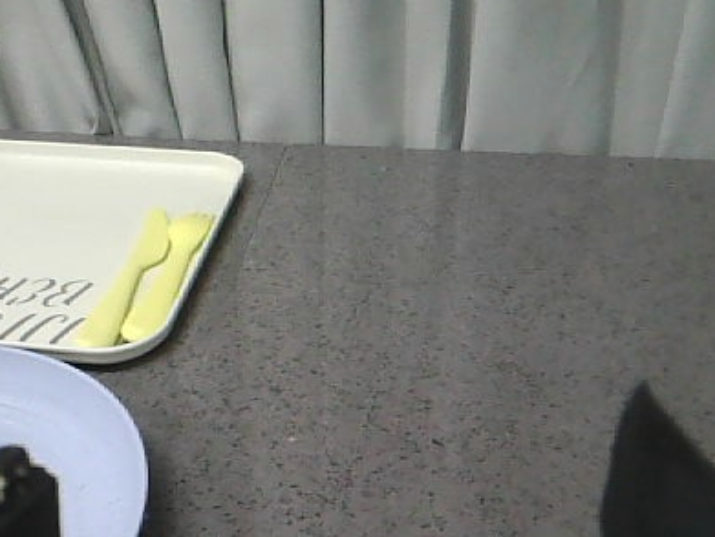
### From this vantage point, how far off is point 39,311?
around 502 mm

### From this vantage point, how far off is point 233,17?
around 696 mm

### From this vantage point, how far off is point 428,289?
around 543 mm

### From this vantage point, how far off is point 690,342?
around 502 mm

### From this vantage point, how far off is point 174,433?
around 424 mm

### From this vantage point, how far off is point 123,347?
around 457 mm

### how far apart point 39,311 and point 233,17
around 305 mm

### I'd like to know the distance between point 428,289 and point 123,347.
around 186 mm

